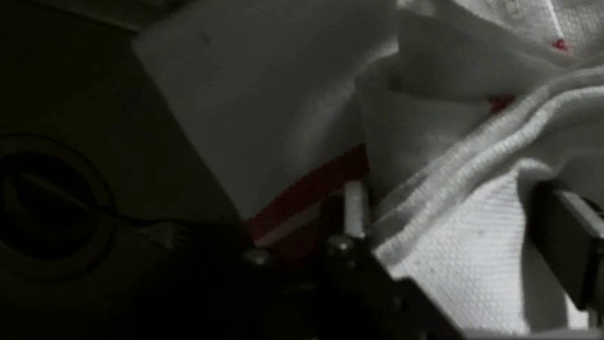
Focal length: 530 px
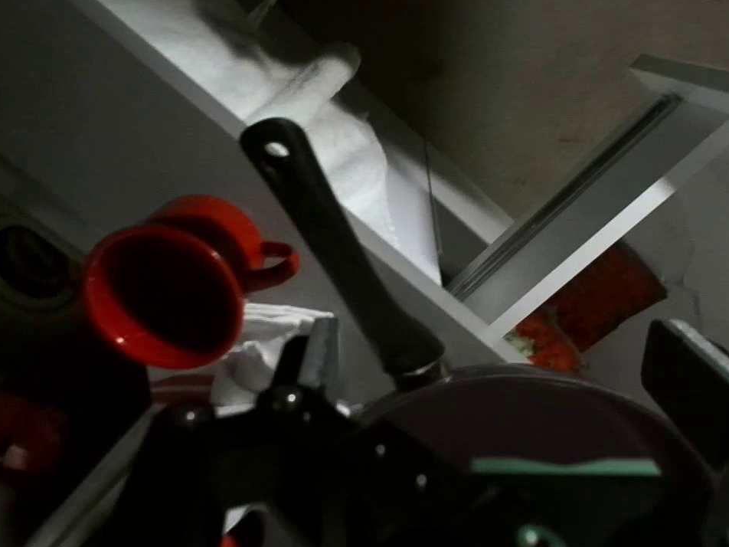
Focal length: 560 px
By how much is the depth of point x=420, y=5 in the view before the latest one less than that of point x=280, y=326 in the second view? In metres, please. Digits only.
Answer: 0.25
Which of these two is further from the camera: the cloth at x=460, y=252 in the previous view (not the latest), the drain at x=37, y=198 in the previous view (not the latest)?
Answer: drain
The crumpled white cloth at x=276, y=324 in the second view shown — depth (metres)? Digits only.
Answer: 0.39
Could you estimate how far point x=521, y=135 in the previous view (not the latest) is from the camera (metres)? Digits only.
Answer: 0.14
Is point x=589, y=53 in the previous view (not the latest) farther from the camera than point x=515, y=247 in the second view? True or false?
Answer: false
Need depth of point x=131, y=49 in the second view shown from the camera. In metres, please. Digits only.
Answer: 0.35
